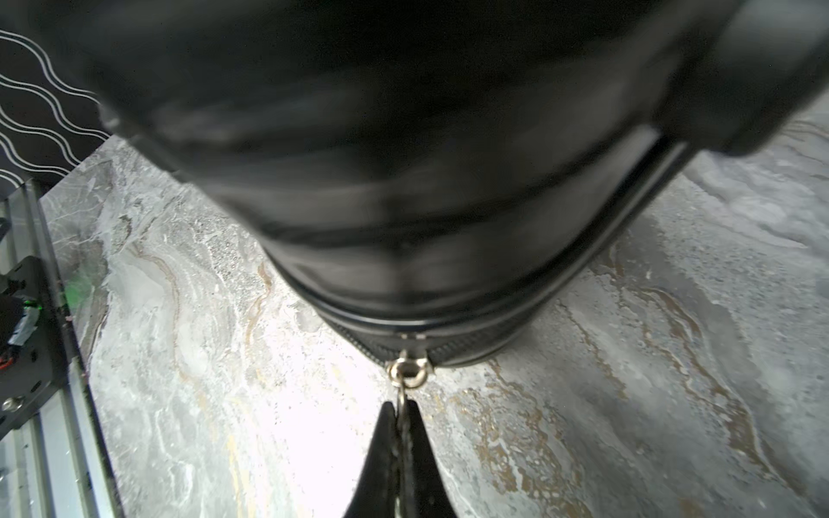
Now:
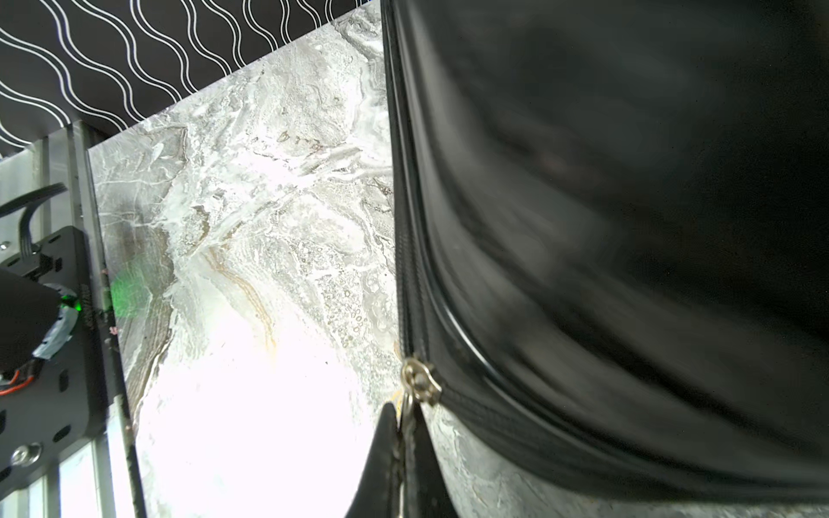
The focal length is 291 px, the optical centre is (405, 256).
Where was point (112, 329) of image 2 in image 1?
[67, 317]
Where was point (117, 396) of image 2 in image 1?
[74, 358]
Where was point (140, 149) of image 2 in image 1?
[79, 187]
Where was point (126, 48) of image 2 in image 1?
[52, 109]
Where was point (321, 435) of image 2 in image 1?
[209, 339]
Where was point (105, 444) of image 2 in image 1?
[68, 388]
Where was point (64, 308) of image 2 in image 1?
[27, 308]
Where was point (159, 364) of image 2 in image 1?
[102, 329]
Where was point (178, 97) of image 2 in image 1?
[106, 137]
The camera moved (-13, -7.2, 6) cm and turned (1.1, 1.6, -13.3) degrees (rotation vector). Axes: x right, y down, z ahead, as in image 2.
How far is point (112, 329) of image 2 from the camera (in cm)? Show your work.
In image 1: (67, 317)
Lens distortion: small
Corrected for the turn = (67, 317) rotated by (-1.1, -1.6, 13.3) degrees = (41, 242)
Shift in y = 242 − 329 = -87 px
Pixels from centre = 242 − 256 = -14 px
Depth = (focal length × move down − pixels from centre × move ahead) ÷ shift = (291 × (-7.2) − (-14) × 6) ÷ (-87) = (-2095.2 − (-84)) ÷ (-87) = -2011.2 ÷ (-87) = 23.1 cm
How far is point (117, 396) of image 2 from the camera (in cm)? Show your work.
In image 1: (74, 358)
Lens distortion: small
Corrected for the turn = (74, 358) rotated by (-1.1, -1.6, 13.3) degrees = (37, 285)
Shift in y = 285 − 396 = -111 px
Pixels from centre = 285 − 256 = 29 px
Depth = (focal length × move down − pixels from centre × move ahead) ÷ shift = (291 × (-7.2) − 29 × 6) ÷ (-111) = (-2095.2 − 174) ÷ (-111) = -2269.2 ÷ (-111) = 20.4 cm
